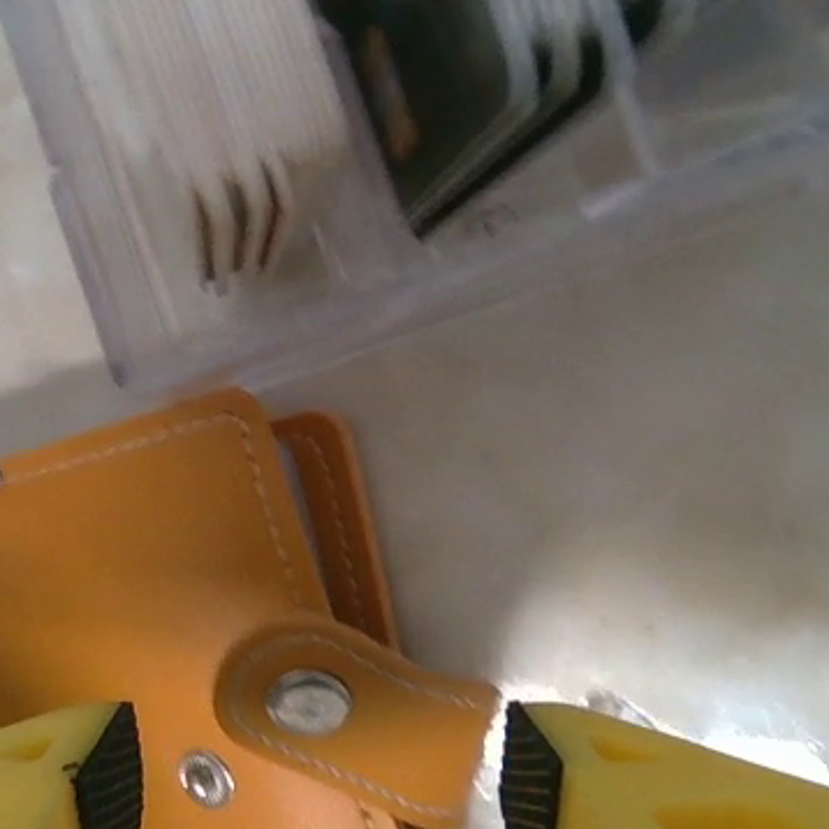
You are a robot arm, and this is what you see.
> The wallet at <109, 580> is the goal: which vertical direction on screen gets the credit cards at <468, 24> there?
down
> Compared with the wallet at <109, 580>, is the credit cards at <468, 24> further right or left in the photo?
right
> Moving the wallet at <109, 580> so it sits at the credit cards at <468, 24>: farther from the camera, or closer to the camera?
closer
